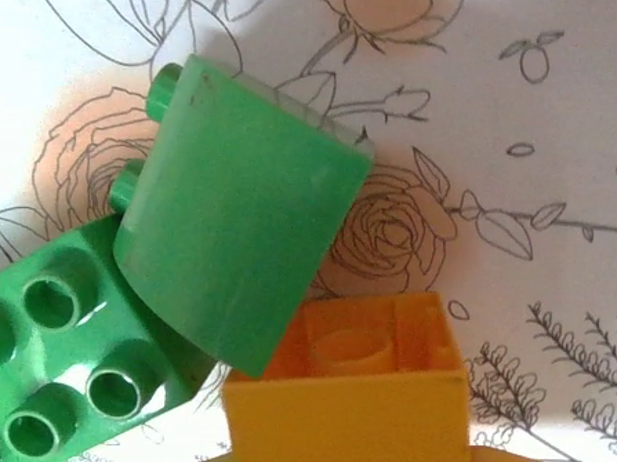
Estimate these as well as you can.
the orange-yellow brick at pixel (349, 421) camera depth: 7 centimeters.
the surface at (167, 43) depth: 9 centimeters.
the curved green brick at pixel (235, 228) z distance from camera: 7 centimeters.
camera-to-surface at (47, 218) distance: 10 centimeters.
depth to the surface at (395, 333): 9 centimeters.
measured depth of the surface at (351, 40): 9 centimeters.
